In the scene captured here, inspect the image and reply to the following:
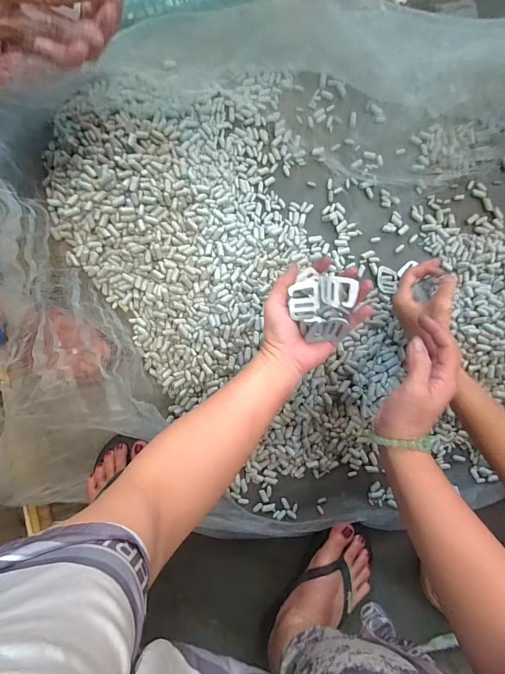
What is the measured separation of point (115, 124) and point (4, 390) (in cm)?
37.3

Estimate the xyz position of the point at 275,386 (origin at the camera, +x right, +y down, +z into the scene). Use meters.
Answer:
(0.024, 0.053, 0.364)

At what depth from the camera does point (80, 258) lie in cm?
50.1

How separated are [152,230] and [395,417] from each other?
0.396 meters

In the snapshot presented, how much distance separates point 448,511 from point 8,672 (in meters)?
0.321

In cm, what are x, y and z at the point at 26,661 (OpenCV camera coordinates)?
(-8.3, 12.0, 12.5)

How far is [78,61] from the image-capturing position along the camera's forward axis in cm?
27.8

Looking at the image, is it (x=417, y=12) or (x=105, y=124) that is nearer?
(x=105, y=124)

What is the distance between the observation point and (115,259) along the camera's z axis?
49.8cm

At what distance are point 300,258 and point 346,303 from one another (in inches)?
6.23

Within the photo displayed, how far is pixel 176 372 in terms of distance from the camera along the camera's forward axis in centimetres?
49.8

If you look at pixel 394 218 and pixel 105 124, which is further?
pixel 394 218

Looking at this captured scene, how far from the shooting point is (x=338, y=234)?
0.521 meters

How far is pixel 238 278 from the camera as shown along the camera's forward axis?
1.630 feet

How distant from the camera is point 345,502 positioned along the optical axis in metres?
0.527

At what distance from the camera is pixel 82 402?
417 millimetres

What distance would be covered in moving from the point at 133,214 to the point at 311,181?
10.64 inches

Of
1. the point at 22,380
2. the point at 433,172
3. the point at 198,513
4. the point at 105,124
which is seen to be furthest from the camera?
the point at 433,172

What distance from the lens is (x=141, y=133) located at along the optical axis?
1.540 feet

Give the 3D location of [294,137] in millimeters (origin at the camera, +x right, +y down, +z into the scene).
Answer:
(63, -302, 513)

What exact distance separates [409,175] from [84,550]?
0.584m

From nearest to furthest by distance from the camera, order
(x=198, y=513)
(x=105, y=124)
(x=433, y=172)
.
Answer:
1. (x=198, y=513)
2. (x=105, y=124)
3. (x=433, y=172)

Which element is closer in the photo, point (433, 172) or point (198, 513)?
point (198, 513)
